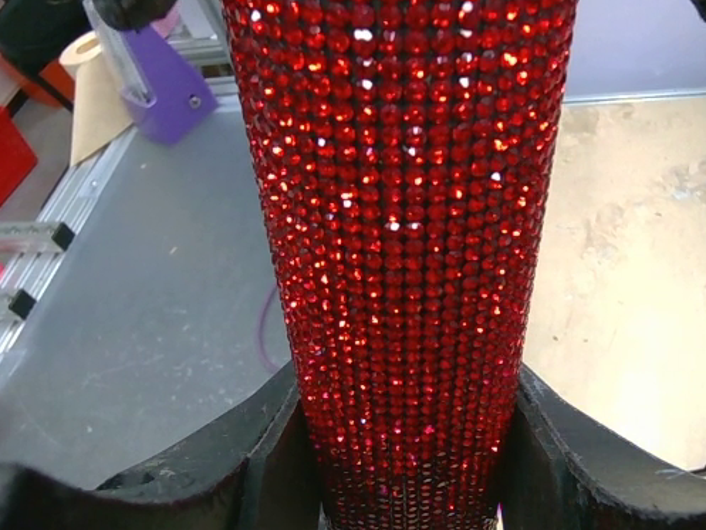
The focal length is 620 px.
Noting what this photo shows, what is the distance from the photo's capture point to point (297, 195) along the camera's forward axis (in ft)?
0.258

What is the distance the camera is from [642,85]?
2.487ft

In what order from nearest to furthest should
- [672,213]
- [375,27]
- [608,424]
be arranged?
[375,27]
[608,424]
[672,213]

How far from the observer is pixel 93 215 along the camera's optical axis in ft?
2.928

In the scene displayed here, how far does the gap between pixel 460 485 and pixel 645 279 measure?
0.539 m

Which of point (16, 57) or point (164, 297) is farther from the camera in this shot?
point (16, 57)

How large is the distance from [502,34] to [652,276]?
22.85 inches

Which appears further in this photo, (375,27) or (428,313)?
(428,313)

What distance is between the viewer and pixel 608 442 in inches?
3.60

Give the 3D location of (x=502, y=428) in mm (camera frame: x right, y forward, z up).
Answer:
(27, 107, -29)

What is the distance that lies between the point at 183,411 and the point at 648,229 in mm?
511

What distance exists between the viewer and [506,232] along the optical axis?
0.262ft

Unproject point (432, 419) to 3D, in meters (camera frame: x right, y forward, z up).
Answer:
(0.013, 0.097, -0.025)

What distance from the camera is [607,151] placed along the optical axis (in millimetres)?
690

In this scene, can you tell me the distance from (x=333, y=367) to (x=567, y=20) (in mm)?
57

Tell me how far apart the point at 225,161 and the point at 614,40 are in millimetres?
529

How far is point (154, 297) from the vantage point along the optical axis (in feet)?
2.478

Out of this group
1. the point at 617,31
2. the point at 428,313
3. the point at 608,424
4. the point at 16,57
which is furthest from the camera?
the point at 16,57

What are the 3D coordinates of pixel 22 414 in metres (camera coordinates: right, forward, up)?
(-0.362, 0.709, -0.165)

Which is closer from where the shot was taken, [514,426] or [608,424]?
[514,426]

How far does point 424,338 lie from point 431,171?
26 mm

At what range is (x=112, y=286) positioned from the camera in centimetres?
79.2

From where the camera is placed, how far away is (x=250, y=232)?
2.542ft
